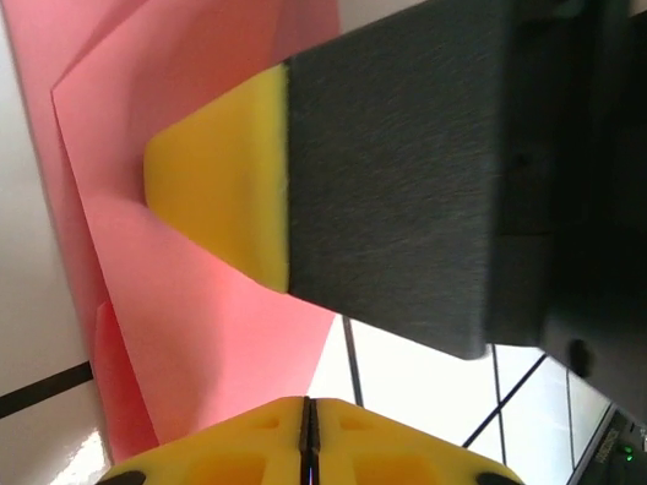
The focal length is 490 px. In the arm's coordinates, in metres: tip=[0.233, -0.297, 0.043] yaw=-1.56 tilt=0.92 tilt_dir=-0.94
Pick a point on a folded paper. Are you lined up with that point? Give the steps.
Folded paper: pixel (178, 315)
Spot straight below the gripper: (208, 385)
Error right in the image ≈ -0.008 m
Error up in the image ≈ 0.018 m
Image right, in the arm's axes = (cos(yaw), sin(yaw)) = (cos(-1.56), sin(-1.56)) = (0.011, -1.000)
Image up, in the arm's axes = (-sin(yaw), cos(yaw)) = (1.000, 0.011)
Move = error right · image right + error up · image up = -0.008 · (0.011, -1.000) + 0.018 · (1.000, 0.011) = (0.018, 0.008) m
Target = tip + move = (0.233, -0.297) + (0.018, 0.008) = (0.251, -0.289) m
Distance to move = √(0.018² + 0.008²) = 0.01970 m
Lined up (within 0.02 m)? 0.01970 < 0.02, so yes
